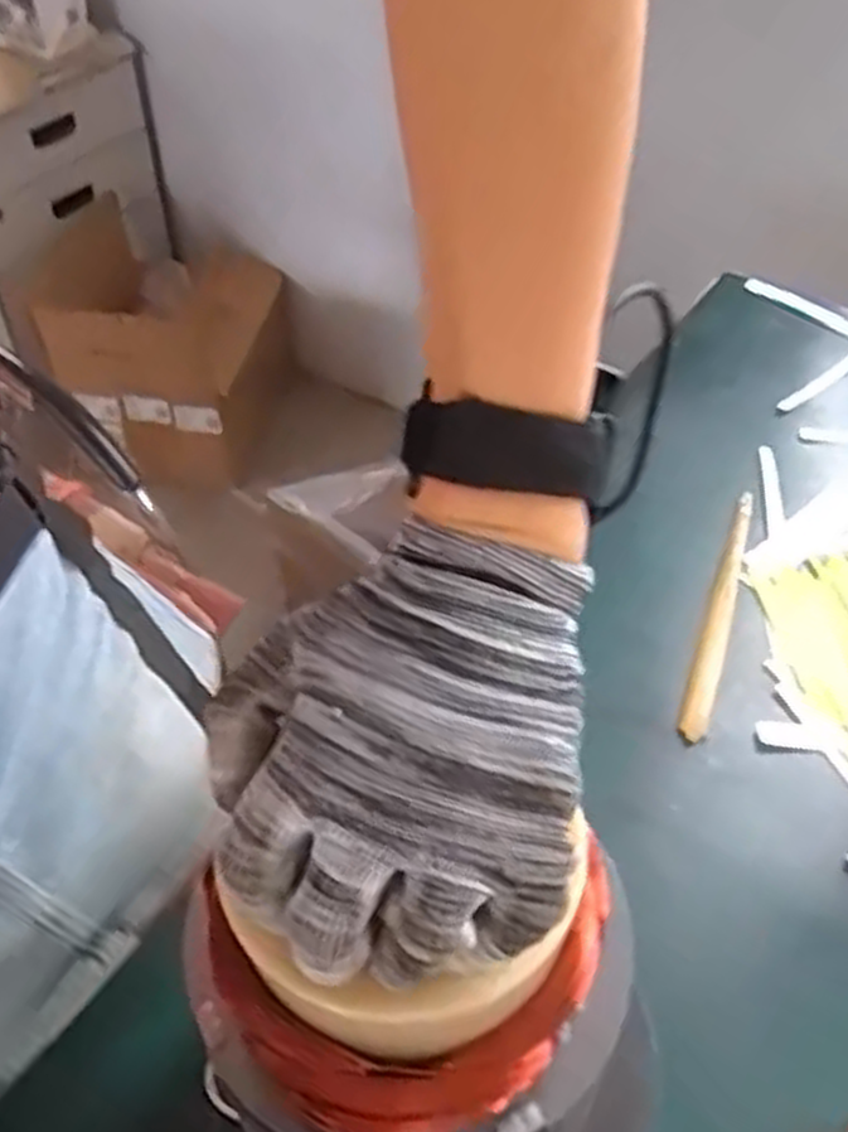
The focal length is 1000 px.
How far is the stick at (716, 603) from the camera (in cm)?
63.4
